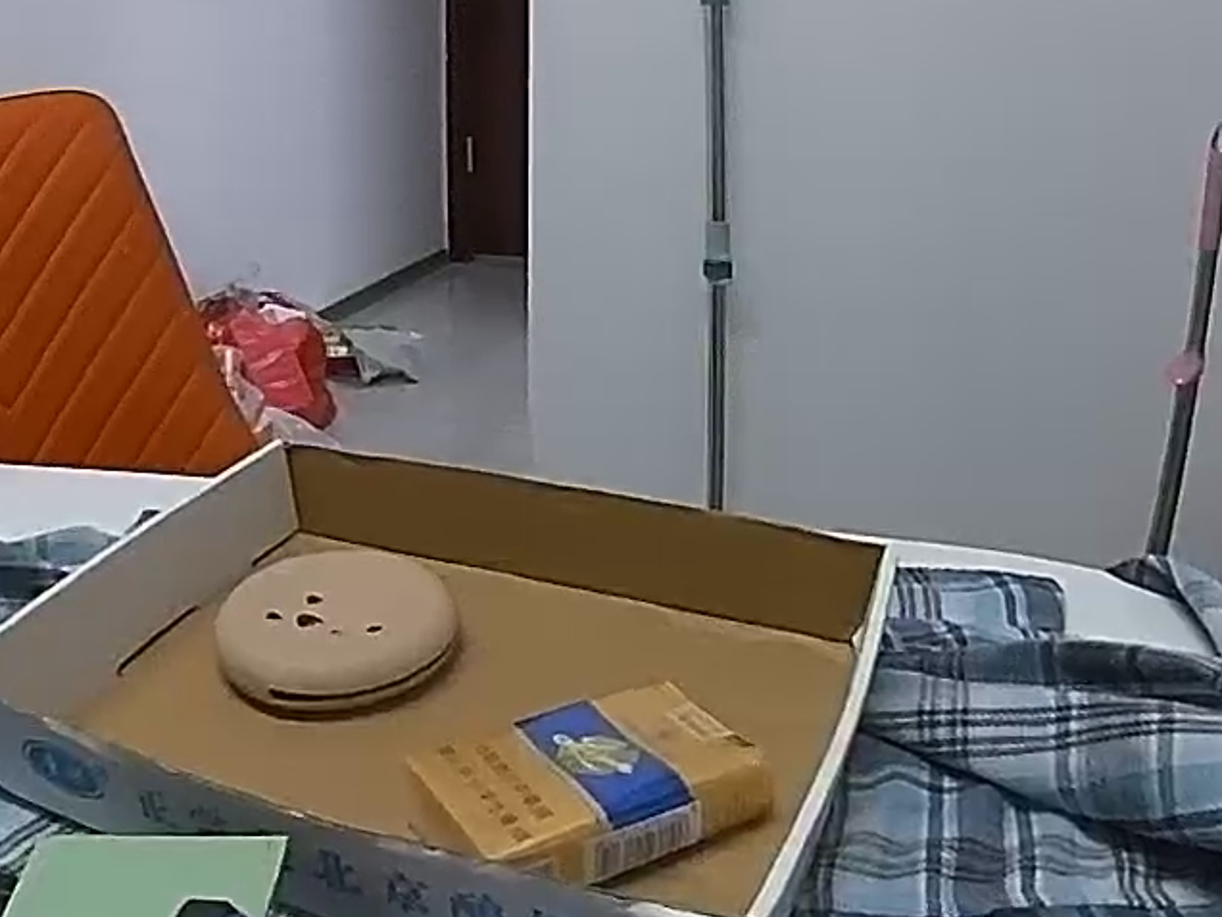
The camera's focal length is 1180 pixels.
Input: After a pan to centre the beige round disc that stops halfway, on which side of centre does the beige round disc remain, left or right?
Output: left
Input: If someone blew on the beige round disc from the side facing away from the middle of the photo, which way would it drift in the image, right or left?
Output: right
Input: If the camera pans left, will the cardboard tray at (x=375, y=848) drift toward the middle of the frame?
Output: yes
